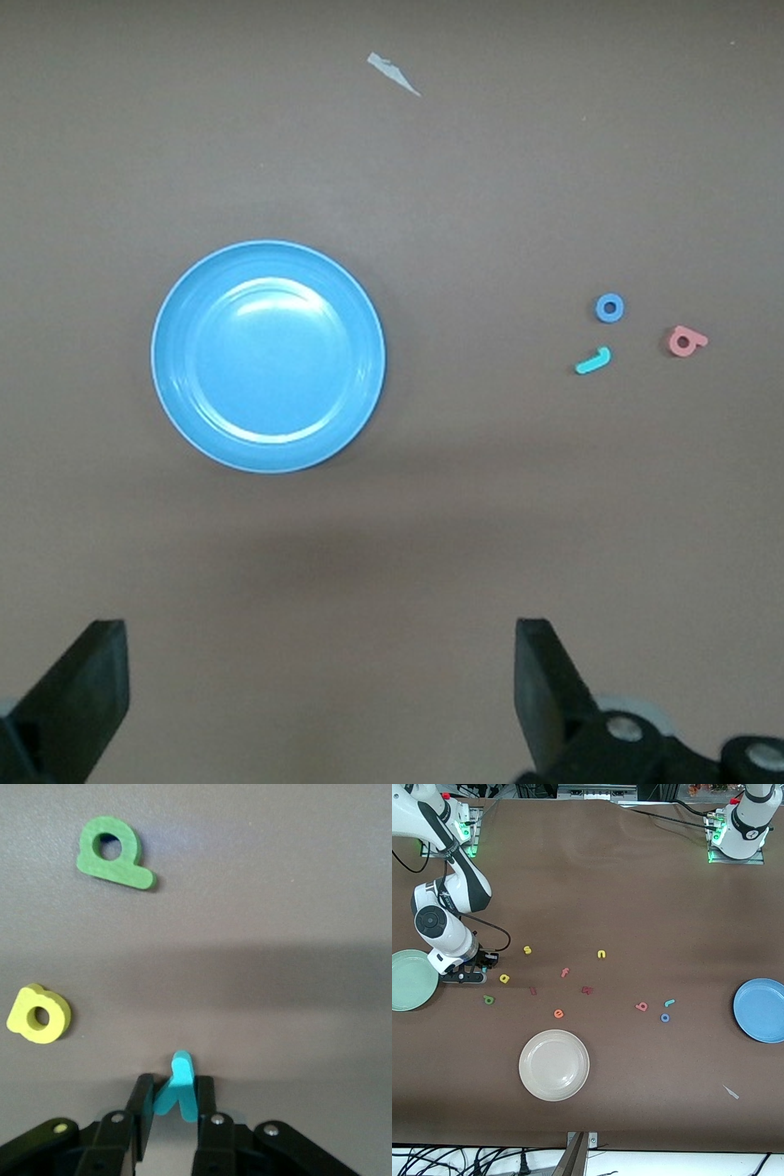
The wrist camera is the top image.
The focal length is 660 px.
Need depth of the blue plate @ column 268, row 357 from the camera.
Roughly 57.7 centimeters
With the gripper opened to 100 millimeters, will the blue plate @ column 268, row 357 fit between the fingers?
No
